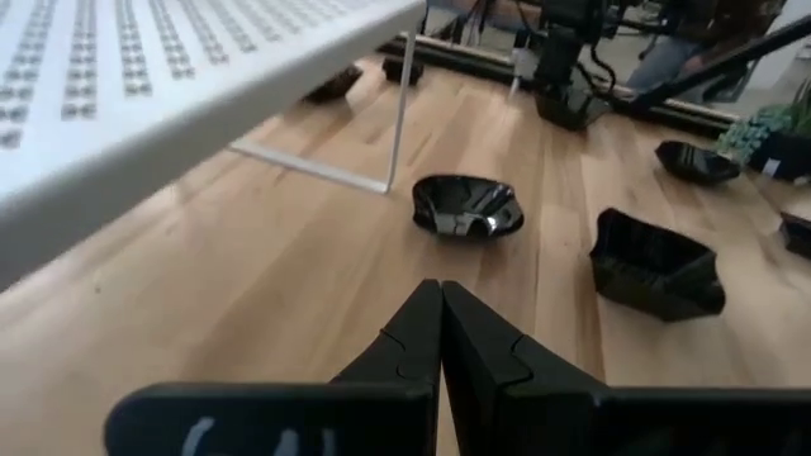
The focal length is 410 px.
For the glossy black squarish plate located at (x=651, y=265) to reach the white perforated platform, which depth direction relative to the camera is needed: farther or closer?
closer
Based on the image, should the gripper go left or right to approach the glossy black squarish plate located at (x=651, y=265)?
right
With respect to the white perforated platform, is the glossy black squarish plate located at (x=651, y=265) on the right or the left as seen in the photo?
right
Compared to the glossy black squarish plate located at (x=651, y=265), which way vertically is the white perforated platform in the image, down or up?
up
